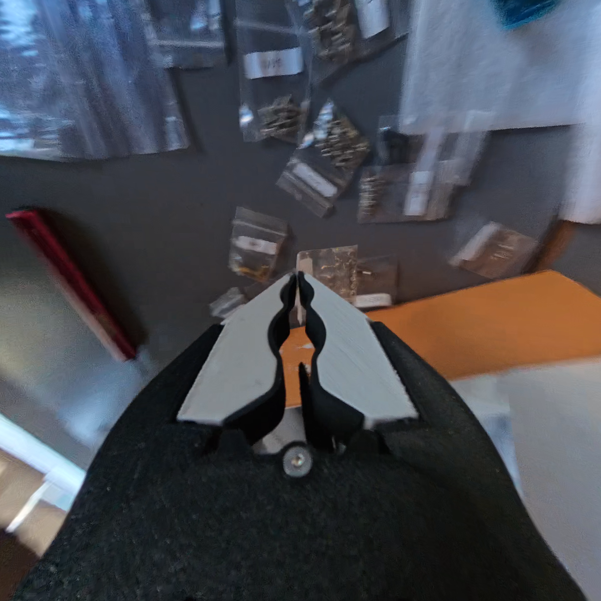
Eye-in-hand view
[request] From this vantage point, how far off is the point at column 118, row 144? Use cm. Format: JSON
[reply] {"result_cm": 16.7}
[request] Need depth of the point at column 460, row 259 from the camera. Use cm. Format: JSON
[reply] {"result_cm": 21.0}
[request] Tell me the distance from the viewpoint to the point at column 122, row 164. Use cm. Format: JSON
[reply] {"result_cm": 17.4}
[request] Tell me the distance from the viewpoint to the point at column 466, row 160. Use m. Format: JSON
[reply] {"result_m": 0.165}
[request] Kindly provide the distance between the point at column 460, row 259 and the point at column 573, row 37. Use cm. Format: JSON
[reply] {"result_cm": 12.9}
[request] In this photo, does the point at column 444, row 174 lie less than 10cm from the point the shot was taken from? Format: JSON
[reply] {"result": false}
